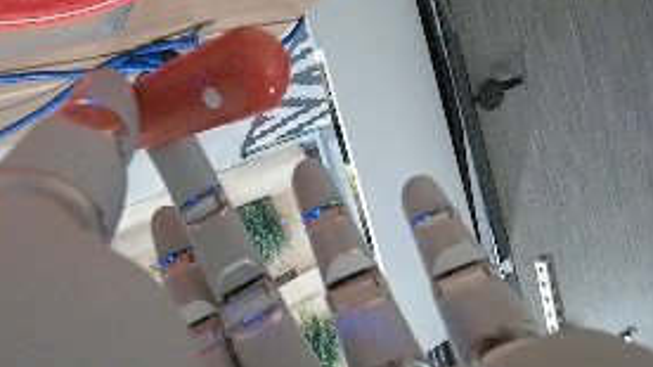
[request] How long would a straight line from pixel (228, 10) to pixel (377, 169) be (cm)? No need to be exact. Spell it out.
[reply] one hundred forty-six centimetres
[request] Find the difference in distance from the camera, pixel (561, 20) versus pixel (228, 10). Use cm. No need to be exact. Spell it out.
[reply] one hundred thirty-three centimetres
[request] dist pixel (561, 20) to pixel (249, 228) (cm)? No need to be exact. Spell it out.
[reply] one hundred thirty-eight centimetres
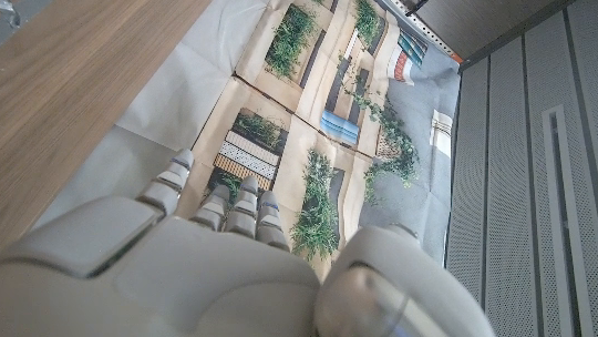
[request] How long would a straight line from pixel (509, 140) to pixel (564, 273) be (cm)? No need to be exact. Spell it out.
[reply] seventy-seven centimetres
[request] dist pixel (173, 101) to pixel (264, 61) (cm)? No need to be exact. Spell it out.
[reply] twenty-seven centimetres
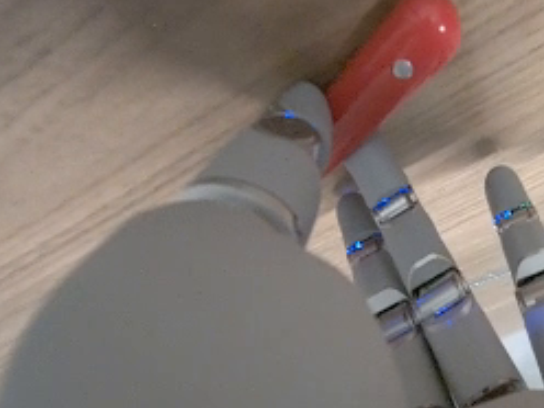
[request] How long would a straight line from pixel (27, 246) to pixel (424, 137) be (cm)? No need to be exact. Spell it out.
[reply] fourteen centimetres
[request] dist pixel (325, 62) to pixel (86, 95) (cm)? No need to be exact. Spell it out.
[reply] six centimetres
